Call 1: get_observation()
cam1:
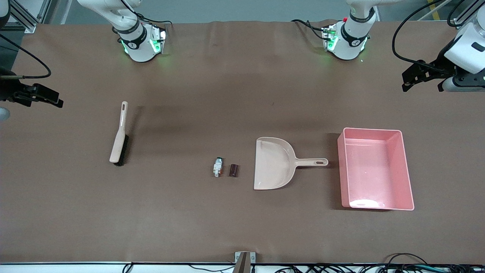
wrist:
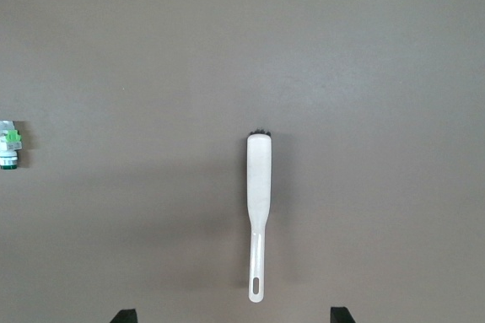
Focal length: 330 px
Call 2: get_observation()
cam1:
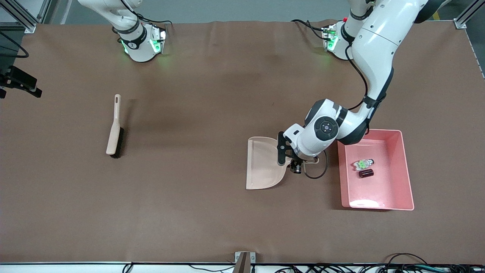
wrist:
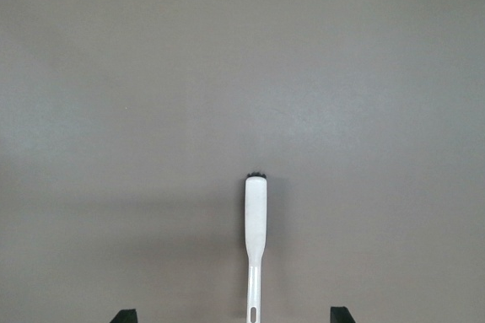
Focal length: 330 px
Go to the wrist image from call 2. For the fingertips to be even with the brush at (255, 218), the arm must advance 17in.
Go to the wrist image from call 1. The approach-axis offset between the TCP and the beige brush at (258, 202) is 15in.
